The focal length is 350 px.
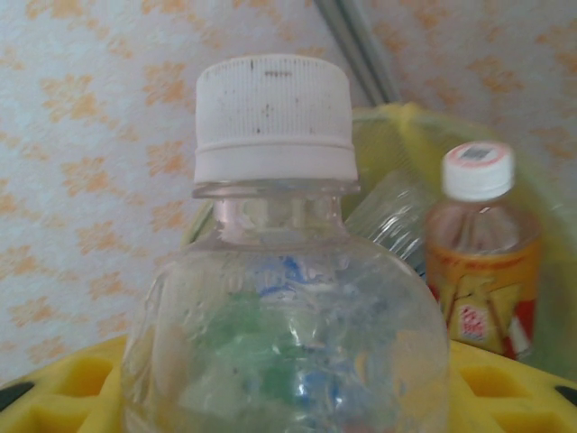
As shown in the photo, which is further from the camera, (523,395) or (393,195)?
(393,195)

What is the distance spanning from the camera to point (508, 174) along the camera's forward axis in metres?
0.166

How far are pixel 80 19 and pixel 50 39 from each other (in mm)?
33

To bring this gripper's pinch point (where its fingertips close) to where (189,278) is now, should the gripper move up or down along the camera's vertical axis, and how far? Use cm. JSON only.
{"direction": "up", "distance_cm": 2.2}

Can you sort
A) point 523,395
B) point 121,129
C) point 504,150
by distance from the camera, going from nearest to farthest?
point 523,395 < point 504,150 < point 121,129

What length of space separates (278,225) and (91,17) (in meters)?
0.357

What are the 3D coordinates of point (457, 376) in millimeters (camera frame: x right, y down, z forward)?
(32, 32, 68)

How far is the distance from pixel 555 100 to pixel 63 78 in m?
0.449

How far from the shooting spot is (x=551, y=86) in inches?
11.29

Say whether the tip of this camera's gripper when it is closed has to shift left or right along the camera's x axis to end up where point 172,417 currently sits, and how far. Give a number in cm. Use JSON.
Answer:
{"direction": "left", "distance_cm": 2.0}

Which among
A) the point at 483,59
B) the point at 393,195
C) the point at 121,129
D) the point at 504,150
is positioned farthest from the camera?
the point at 121,129

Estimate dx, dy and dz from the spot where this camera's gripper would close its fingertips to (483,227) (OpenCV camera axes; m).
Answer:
(0.094, -0.028, 0.079)

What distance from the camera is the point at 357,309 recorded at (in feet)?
0.209

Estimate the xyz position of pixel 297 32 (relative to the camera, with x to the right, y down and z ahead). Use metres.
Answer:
(0.007, -0.226, 0.436)

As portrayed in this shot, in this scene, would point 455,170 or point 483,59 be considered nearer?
point 455,170

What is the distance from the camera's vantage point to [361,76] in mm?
503

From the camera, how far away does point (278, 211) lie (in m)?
0.075

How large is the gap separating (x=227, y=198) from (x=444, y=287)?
0.157 meters

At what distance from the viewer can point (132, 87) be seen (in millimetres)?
376

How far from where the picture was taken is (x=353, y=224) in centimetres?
26.6

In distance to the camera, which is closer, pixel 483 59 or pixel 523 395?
pixel 523 395

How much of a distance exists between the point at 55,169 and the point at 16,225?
85 millimetres

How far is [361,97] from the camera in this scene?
0.550 meters

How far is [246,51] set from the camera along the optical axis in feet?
1.371

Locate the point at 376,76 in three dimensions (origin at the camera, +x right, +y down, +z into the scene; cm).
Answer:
(12.1, -19.8, 50.6)

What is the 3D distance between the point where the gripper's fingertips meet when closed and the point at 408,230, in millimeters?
167
